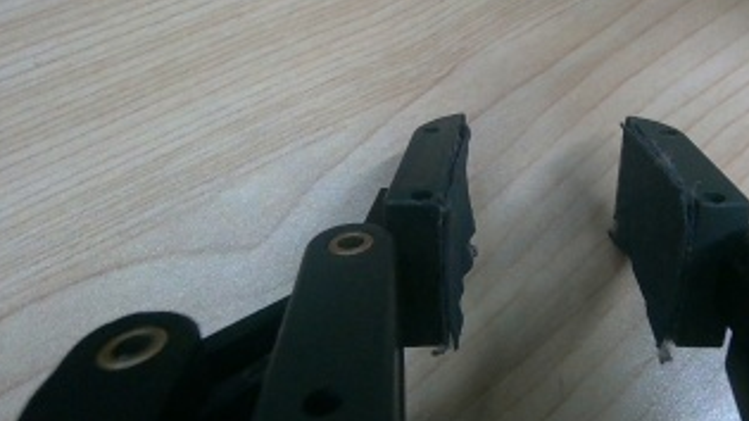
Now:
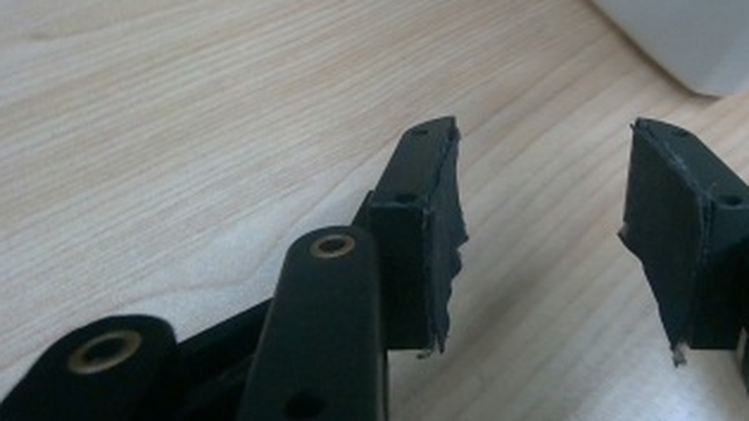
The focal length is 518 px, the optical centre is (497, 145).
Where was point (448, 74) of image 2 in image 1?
[512, 3]
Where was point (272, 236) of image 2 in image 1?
[294, 191]
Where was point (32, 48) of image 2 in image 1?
out of view
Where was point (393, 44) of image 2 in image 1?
out of view
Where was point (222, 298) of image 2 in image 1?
[230, 266]
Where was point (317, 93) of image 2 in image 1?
[352, 22]
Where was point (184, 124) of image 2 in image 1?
[192, 55]
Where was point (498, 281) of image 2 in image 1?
[580, 258]
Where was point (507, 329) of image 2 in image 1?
[594, 320]
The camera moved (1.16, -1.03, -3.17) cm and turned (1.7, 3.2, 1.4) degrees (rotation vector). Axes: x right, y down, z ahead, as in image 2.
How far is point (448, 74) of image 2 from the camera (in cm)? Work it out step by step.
In image 1: (512, 3)
Lens distortion: small
Without the rotation = (512, 3) rotated by (-1.7, -3.2, -1.4) degrees = (480, 19)
Shift in y = 19 - 74 = -55 px
Pixels from centre = 19 - 145 = -126 px
Depth = (focal length · move down - pixels from centre · move ahead) / shift = (518 · (-1.03) - (-126) · (-3.17)) / (-55) = (-533.54 - 399.42) / (-55) = -932.96 / (-55) = 17.0 cm
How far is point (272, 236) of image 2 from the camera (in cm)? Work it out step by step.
In image 1: (294, 191)
Lens distortion: small
Without the rotation = (294, 191) rotated by (-1.7, -3.2, -1.4) degrees = (261, 213)
Shift in y = 213 - 236 = -23 px
Pixels from centre = 213 - 145 = 68 px
Depth = (focal length · move down - pixels from centre · move ahead) / shift = (518 · (-1.03) - 68 · (-3.17)) / (-23) = (-533.54 - (-215.56)) / (-23) = -317.98 / (-23) = 13.8 cm
